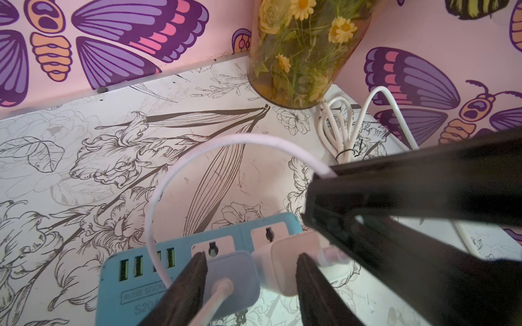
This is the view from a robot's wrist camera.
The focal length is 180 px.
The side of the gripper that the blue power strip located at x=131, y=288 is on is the left.
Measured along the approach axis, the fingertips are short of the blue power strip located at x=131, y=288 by 0.013 metres.
